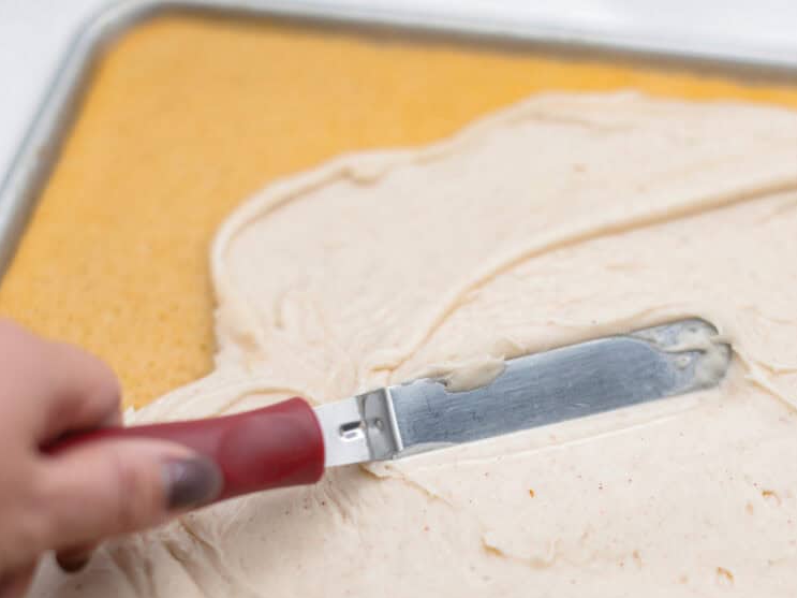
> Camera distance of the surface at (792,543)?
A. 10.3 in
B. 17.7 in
B
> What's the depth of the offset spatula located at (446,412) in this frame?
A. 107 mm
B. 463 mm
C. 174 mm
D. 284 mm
B
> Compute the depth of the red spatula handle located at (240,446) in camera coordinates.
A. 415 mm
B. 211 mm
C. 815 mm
A
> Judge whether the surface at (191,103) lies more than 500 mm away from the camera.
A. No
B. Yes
B
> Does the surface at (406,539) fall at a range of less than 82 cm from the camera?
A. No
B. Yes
B
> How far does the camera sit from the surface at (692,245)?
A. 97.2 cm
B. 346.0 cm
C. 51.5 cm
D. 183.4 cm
C
